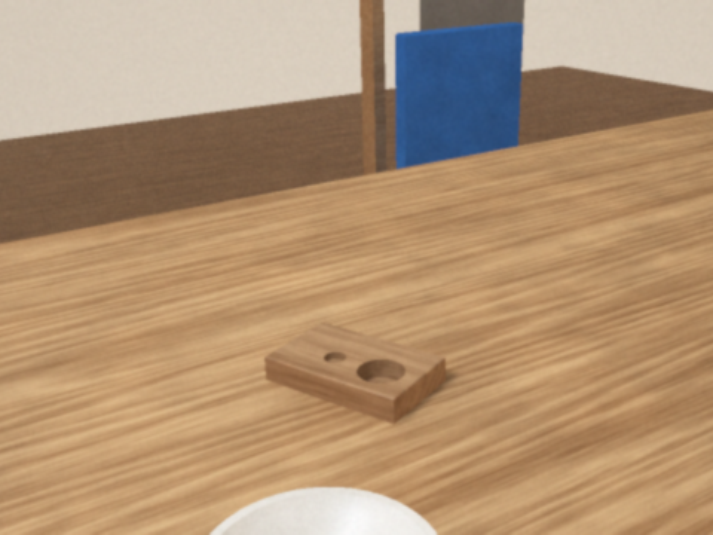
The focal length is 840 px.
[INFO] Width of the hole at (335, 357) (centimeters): 1.2
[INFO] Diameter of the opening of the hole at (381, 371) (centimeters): 2.4
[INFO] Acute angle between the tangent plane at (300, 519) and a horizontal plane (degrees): 40
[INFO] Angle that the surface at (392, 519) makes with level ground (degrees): 45
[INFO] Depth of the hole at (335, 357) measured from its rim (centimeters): 0.4
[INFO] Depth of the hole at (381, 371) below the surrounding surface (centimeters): 1.0
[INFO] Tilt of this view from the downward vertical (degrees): 68
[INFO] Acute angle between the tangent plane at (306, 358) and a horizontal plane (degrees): 0
